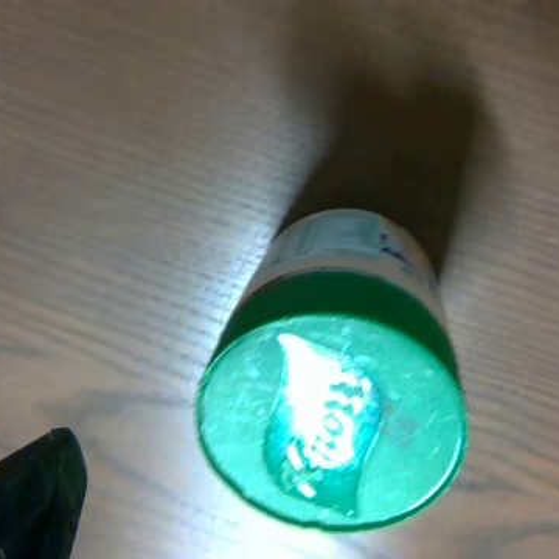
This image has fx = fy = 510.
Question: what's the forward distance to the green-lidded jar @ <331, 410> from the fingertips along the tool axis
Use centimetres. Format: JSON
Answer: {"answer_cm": 2.5}

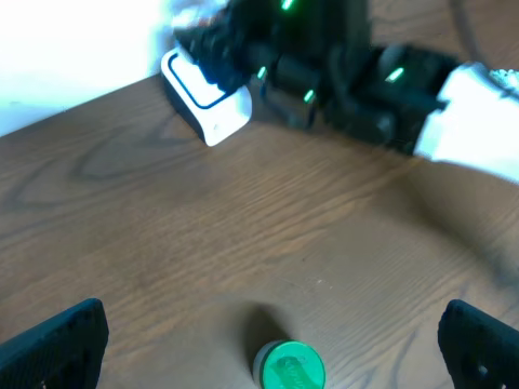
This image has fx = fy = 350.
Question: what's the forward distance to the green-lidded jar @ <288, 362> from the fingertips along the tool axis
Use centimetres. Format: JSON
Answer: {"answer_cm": 17.5}

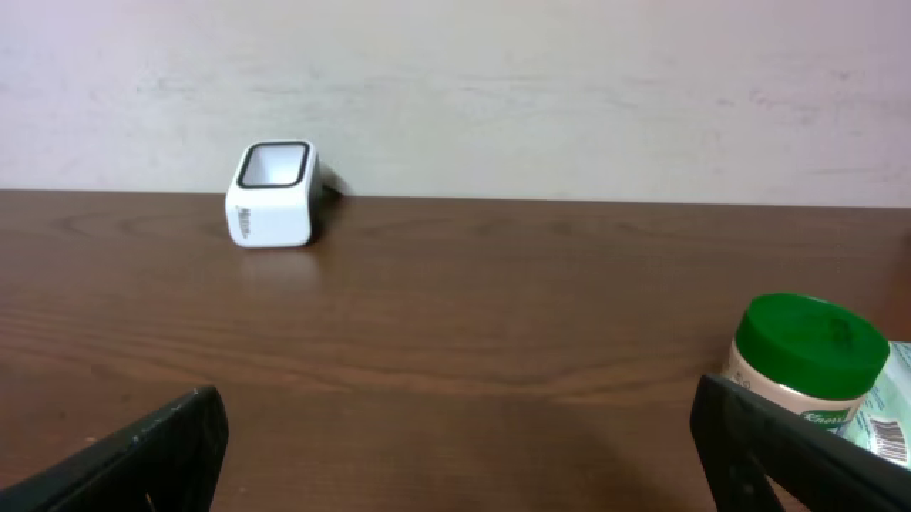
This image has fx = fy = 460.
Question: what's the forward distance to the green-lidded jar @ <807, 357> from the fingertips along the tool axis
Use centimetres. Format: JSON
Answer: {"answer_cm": 12.1}

